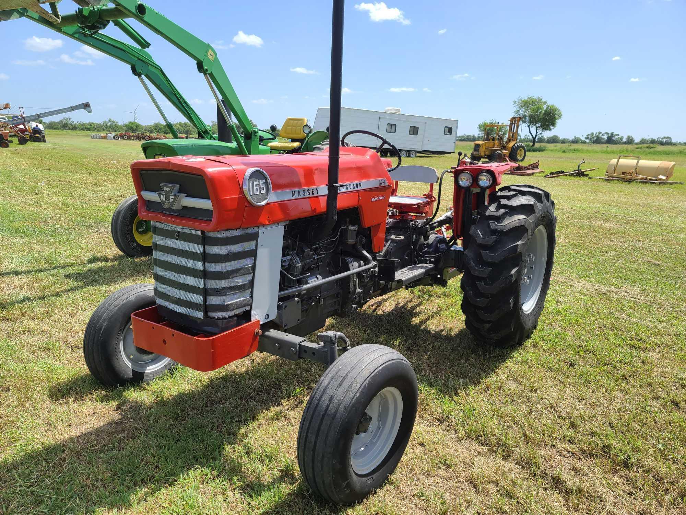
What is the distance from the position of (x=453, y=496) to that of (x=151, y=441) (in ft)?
5.45

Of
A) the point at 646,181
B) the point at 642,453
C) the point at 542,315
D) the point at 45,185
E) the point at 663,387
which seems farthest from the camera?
the point at 646,181

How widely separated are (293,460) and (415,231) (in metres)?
2.40

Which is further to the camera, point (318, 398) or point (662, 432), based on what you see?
point (662, 432)

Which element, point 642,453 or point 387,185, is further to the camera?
point 387,185

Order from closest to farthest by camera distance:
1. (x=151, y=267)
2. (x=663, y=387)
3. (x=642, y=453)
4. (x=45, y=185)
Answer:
(x=642, y=453) < (x=663, y=387) < (x=151, y=267) < (x=45, y=185)

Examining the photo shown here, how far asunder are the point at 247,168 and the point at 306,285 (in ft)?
2.56

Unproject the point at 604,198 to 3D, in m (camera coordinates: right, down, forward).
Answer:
(6.95, -1.55, 11.73)

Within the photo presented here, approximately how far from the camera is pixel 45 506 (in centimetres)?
204

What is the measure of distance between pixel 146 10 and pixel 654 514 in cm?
547

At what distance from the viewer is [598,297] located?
15.6ft

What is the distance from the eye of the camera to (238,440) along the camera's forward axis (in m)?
2.55

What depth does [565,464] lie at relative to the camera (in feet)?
7.97

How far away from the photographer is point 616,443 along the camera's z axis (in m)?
2.54

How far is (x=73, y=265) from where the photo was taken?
17.7ft

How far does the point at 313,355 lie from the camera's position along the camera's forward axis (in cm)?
228

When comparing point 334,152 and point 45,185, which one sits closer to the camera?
point 334,152

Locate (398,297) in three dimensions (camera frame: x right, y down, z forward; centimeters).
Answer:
(61, 44, 486)

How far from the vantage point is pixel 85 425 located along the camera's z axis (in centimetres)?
262

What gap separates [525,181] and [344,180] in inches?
575

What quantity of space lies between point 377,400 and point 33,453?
1.87 m

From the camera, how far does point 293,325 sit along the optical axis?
266 cm

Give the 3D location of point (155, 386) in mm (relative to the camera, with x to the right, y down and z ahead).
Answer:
(-1277, 876, 3004)
